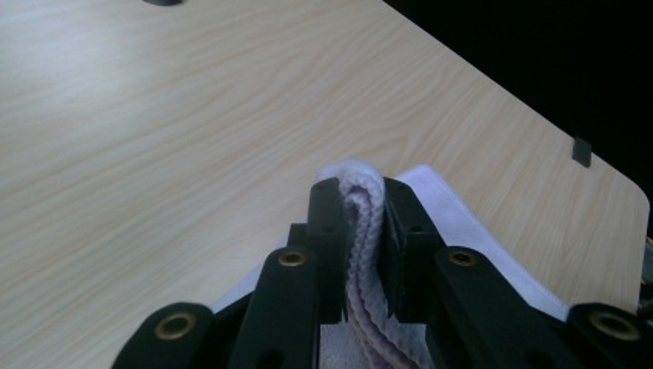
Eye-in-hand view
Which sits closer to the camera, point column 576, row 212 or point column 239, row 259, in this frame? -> point column 239, row 259
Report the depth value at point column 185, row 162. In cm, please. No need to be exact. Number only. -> 24
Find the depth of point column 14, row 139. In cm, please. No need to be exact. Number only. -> 21
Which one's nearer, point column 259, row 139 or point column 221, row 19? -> point column 259, row 139
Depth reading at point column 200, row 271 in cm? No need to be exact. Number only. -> 20
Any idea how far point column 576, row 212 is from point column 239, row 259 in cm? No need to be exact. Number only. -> 32
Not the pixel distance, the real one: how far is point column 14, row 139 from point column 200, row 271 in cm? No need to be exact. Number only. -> 15
